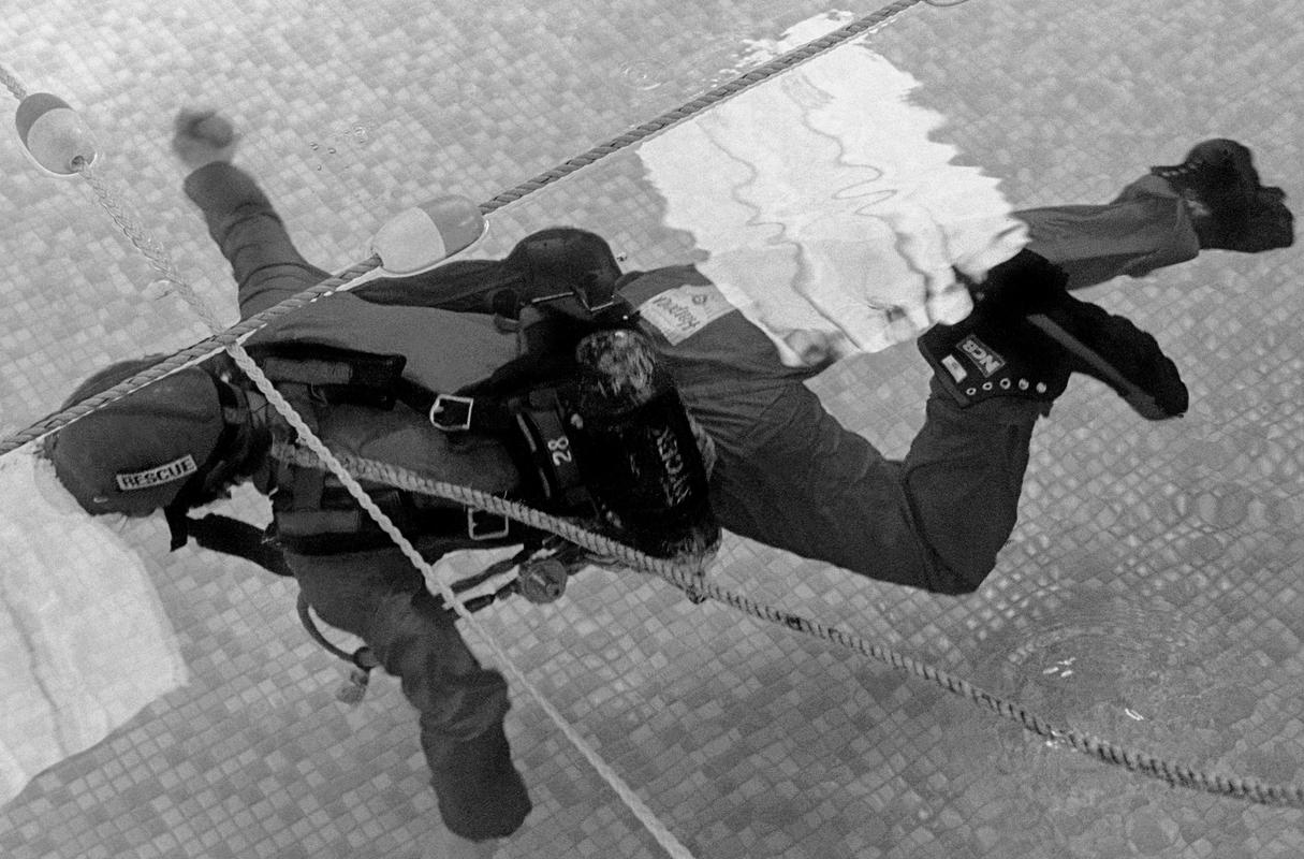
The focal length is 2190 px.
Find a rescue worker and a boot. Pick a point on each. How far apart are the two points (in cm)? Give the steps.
Rescue worker: pixel (708, 377), depth ~ 281.1 cm
Boot: pixel (1049, 345), depth ~ 283.2 cm
Offset across the image ~ 44.3 cm
Depth offset = 283.2 - 281.1 = 2.1 cm
Distance = sqrt(offset across the image**2 + depth offset**2) = sqrt(44.3**2 + 2.1**2) = 44.3 cm
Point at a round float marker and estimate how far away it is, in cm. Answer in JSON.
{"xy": [428, 234], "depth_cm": 281.2}
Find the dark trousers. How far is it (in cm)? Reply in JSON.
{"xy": [944, 459], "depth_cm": 278.6}
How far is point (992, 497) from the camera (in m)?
2.819
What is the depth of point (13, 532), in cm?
283.8
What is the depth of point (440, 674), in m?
2.710
